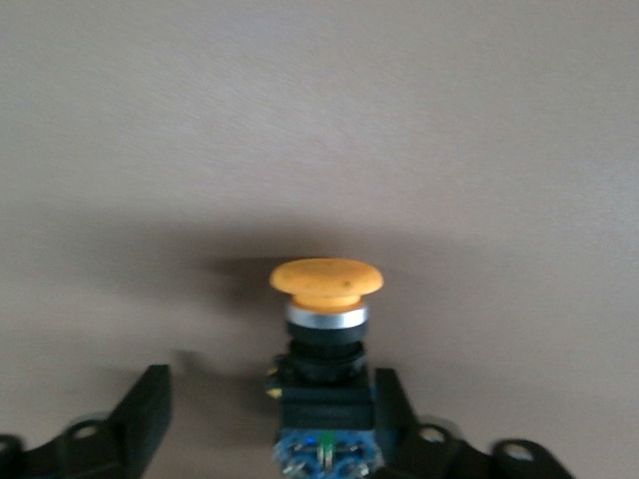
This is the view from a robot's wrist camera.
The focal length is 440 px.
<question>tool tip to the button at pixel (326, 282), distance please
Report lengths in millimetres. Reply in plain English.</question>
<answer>The button at pixel (326, 282) is located 50 millimetres from the end effector's fingertips.</answer>
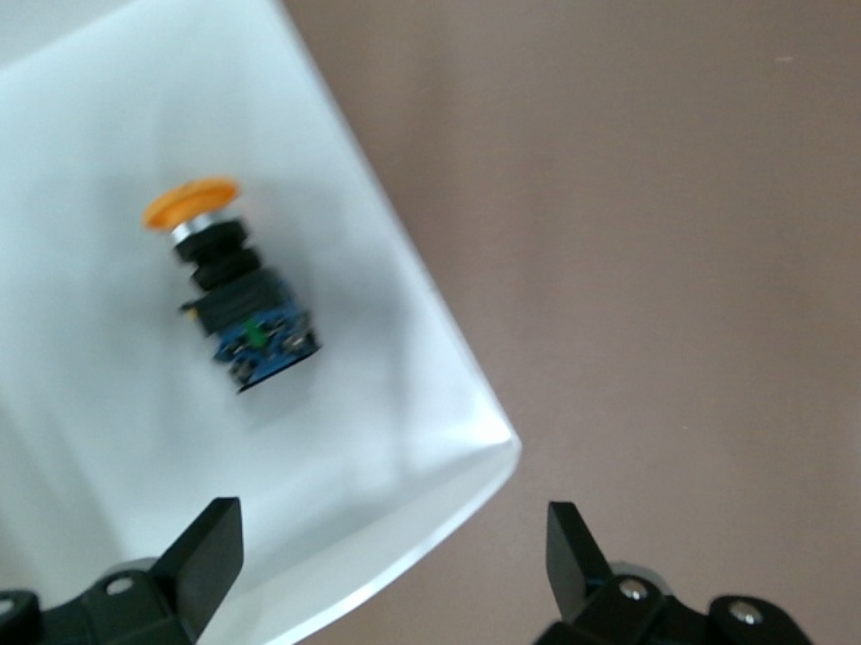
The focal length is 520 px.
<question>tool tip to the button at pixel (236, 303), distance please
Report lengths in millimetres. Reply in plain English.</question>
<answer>The button at pixel (236, 303) is located 102 millimetres from the end effector's fingertips.</answer>
